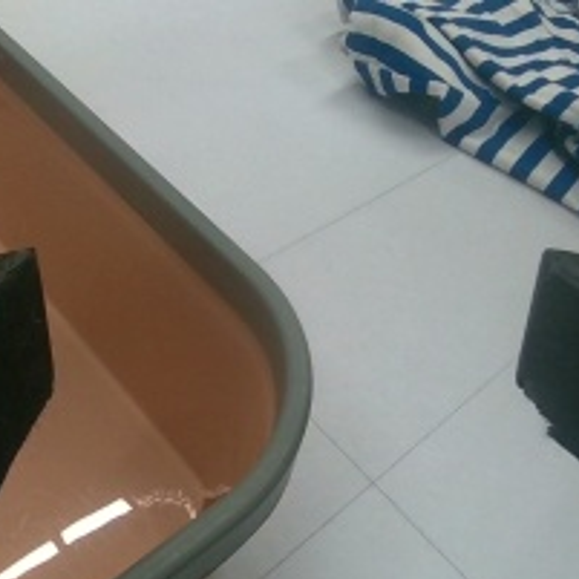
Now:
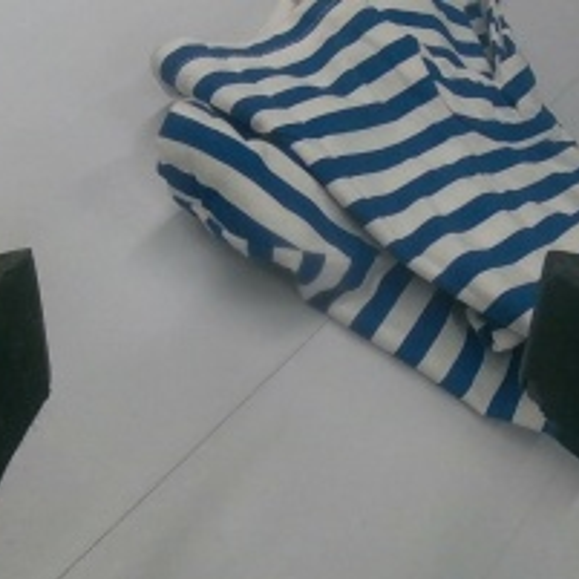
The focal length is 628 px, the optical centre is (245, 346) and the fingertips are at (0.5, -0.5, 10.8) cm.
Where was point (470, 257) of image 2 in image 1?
[570, 94]
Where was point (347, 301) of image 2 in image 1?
[474, 136]
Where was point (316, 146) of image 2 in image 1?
[456, 29]
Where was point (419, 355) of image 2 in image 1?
[528, 170]
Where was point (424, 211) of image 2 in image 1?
[534, 76]
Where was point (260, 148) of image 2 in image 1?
[421, 20]
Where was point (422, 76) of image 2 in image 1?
[529, 10]
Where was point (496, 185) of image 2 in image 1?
out of view
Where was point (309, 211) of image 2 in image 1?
[453, 64]
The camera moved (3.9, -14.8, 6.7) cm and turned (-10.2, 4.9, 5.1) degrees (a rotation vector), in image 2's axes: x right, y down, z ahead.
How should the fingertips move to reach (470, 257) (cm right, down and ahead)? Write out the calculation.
Match in image 1: (570, 94)
Lens distortion: small
Without the rotation = (570, 94) rotated by (10.2, -4.9, -5.1) degrees = (502, -62)
Disparity in y = -62 - 257 = -319 px
Pixels from centre = -62 - 346 = -408 px
Depth = (focal length × move down - pixels from centre × move ahead) / disparity = (628 × (-14.8) - (-408) × 6.7) / (-319) = (-9294.4 - (-2733.6)) / (-319) = -6560.8 / (-319) = 20.6 cm
Right of the camera = (x - centre x) × depth / focal length = (470 - 245) × 20.6 / 628 = 7.4 cm
Down from the camera = (y - centre y) × depth / focal length = (257 - 346) × 20.6 / 628 = -2.9 cm
Offset = (right, down, depth) - fingertips = (7.4, -2.9, 20.6) - (0.5, -0.5, 10.8) = (6.9, -2.4, 9.8) cm
Would closing now pinch that exact spot? no
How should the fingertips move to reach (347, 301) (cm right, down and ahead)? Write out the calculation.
Match in image 1: (474, 136)
Lens distortion: small
Without the rotation = (474, 136) rotated by (10.2, -4.9, -5.1) degrees = (405, -9)
Disparity in y = -9 - 301 = -310 px
Pixels from centre = -9 - 346 = -355 px
Depth = (focal length × move down - pixels from centre × move ahead) / disparity = (628 × (-14.8) - (-355) × 6.7) / (-310) = (-9294.4 - (-2378.5)) / (-310) = -6915.9 / (-310) = 22.3 cm
Right of the camera = (x - centre x) × depth / focal length = (347 - 245) × 22.3 / 628 = 3.6 cm
Down from the camera = (y - centre y) × depth / focal length = (301 - 346) × 22.3 / 628 = -1.6 cm
Offset = (right, down, depth) - fingertips = (3.6, -1.6, 22.3) - (0.5, -0.5, 10.8) = (3.1, -1.1, 11.5) cm
Would closing now pinch that exact spot? no
